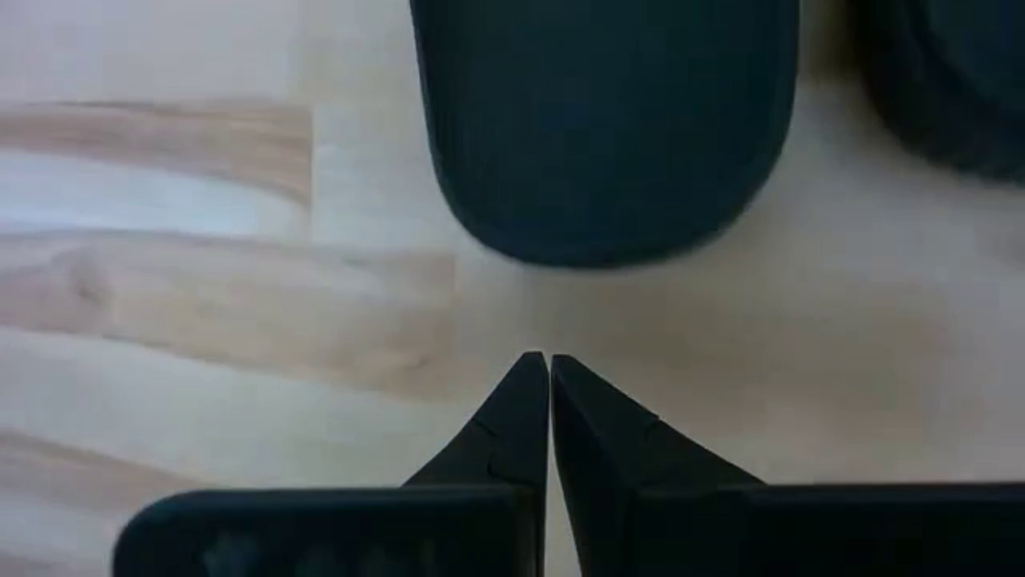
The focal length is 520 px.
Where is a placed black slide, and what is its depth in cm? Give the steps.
Location: (610, 103)
Opposite edges: (431, 133), (783, 133)
Apparent size = 783 - 431 = 352 px
True size ≈ 7.9 cm
Depth = focal length * true size / apparent size = 520 * 7.9 / 352 = 11.7 cm
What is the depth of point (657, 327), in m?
0.125
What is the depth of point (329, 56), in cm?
14.7
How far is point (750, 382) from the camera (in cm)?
12.0
